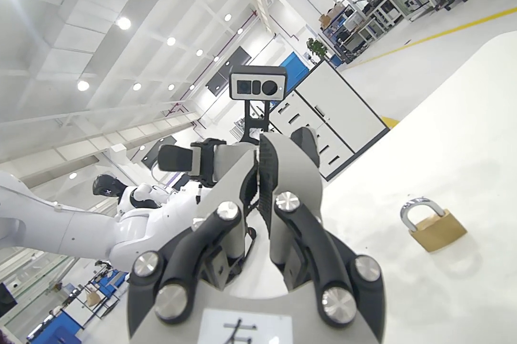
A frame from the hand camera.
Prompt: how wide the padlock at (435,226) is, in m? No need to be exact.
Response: about 0.04 m

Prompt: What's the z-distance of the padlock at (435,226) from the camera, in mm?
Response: about 218 mm

